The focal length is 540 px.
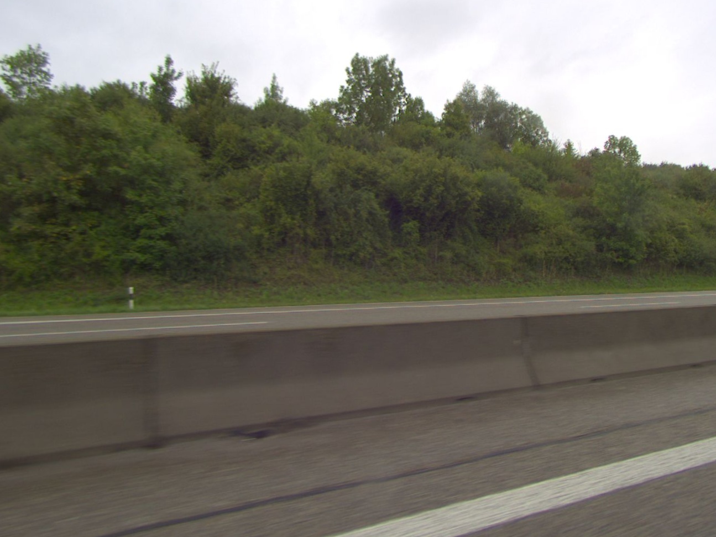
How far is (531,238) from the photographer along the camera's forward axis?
39.2 meters

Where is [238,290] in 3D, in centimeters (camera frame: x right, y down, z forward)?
(-586, 102, 2712)

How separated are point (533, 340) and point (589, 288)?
92.6 ft

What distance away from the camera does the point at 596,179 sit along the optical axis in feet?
160

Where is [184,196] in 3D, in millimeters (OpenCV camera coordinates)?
(-9726, -3922, 31147)

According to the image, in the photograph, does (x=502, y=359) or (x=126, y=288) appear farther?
(x=126, y=288)

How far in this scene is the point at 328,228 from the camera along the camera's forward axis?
32.0 metres

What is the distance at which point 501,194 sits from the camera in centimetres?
3695

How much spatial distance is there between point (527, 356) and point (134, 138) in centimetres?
2577

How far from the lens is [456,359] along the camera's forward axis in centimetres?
579

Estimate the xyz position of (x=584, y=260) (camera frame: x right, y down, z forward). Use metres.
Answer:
(16.86, -0.58, 39.62)

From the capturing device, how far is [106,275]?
25831 millimetres

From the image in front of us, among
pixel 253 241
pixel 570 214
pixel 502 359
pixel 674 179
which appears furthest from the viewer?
pixel 674 179

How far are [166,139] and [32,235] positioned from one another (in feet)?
34.0

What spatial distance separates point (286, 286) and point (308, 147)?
11.8m

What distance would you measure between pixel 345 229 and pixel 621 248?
22.0 m

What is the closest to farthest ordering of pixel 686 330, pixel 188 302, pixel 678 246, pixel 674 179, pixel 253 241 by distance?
pixel 686 330 → pixel 188 302 → pixel 253 241 → pixel 678 246 → pixel 674 179

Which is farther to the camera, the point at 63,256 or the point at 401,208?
the point at 401,208

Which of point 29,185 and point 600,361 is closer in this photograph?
point 600,361

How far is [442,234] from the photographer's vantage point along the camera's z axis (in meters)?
36.2

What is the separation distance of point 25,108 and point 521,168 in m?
39.0

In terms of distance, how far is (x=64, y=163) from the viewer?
2694cm

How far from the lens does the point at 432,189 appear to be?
33601 millimetres
